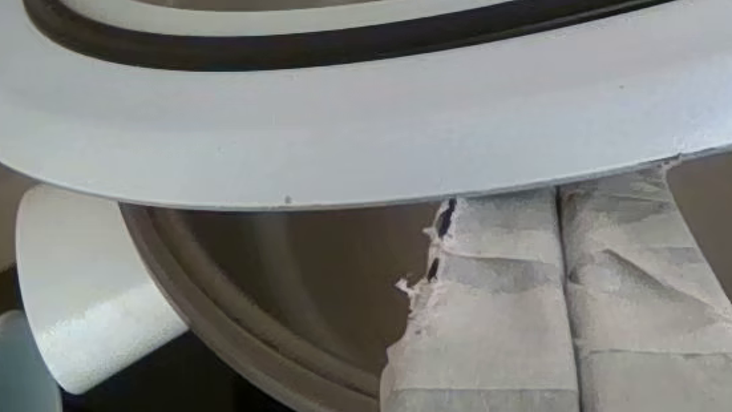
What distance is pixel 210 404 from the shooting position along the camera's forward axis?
319 mm

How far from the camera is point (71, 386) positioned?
253 millimetres

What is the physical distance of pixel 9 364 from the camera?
0.258 m

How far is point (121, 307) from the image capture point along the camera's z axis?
0.826 ft

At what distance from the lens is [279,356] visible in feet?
0.620

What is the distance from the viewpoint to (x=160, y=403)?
326mm

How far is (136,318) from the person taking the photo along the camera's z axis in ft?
0.828
